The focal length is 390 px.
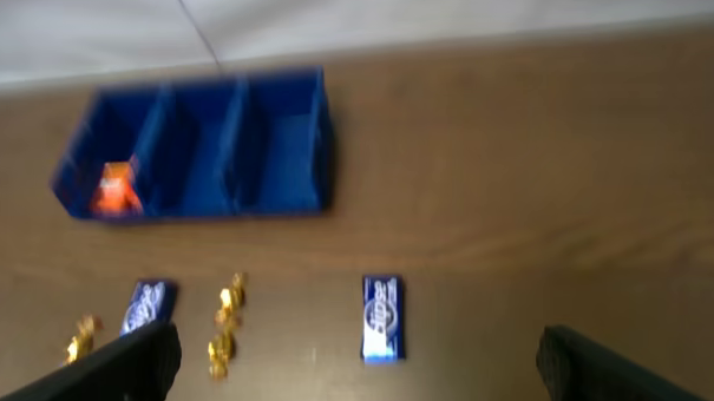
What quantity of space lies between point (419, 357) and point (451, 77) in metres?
0.370

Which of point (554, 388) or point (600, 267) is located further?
point (600, 267)

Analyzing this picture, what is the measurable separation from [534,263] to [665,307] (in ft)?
0.377

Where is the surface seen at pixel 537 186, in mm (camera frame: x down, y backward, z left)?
(-15, -425, -201)

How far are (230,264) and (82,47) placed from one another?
42.2 centimetres

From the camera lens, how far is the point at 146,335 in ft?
0.274

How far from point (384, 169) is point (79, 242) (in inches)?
15.30

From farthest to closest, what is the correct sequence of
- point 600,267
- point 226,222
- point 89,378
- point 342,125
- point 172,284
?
1. point 342,125
2. point 226,222
3. point 172,284
4. point 600,267
5. point 89,378

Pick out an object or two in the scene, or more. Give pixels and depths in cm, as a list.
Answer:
- gold candy [80,339]: 41.0 cm
- blue three-compartment tray [287,177]: 47.4 cm
- blue bar [146,307]: 38.7 cm

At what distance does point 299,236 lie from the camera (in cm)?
43.8

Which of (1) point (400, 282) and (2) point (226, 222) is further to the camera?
(2) point (226, 222)

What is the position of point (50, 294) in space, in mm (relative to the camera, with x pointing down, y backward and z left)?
(109, -450, 357)

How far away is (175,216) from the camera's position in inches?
17.53

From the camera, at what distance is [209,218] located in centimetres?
46.9

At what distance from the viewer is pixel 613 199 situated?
1.326 feet

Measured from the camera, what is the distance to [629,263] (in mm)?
367

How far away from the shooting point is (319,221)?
17.47 inches

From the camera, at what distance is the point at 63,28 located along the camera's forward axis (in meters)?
0.545
